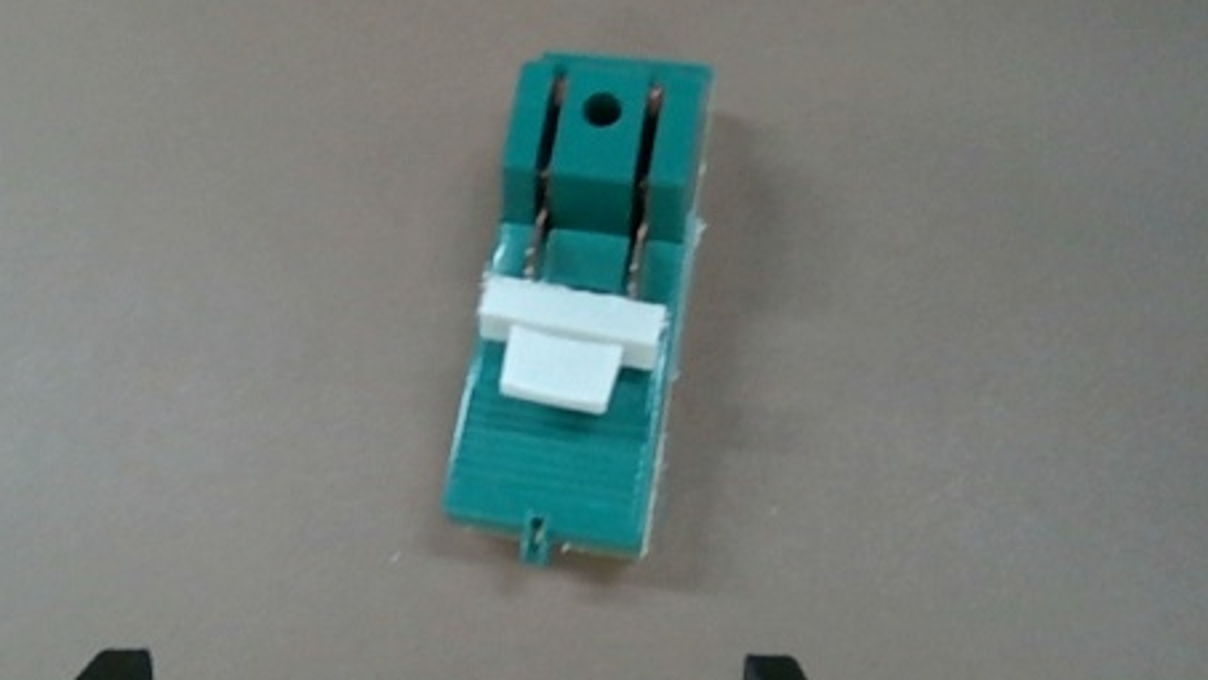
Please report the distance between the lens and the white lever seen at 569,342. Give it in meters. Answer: ~0.213 meters
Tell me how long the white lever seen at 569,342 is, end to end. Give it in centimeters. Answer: ~3.7 centimeters
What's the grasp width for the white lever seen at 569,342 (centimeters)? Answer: ~2.4 centimeters
